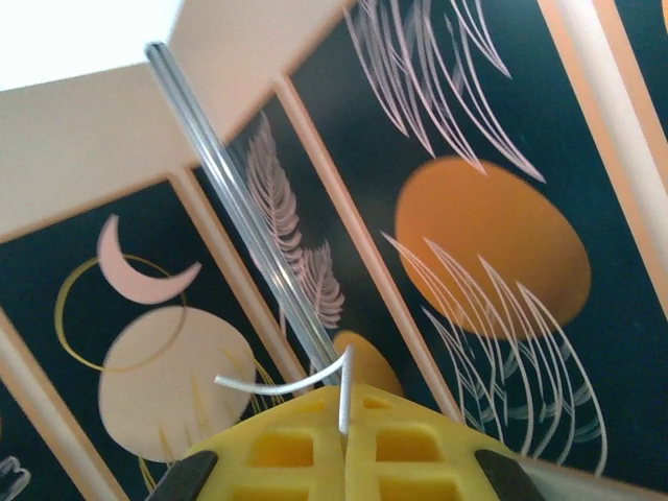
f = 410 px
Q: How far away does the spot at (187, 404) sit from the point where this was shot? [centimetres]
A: 69.9 cm
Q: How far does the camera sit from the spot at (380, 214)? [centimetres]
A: 54.9 cm
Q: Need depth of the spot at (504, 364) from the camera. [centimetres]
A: 51.4 cm
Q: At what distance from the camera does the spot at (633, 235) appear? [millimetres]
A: 339 mm
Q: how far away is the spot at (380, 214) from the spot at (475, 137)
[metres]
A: 0.178 m
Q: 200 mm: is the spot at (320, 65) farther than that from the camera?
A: yes
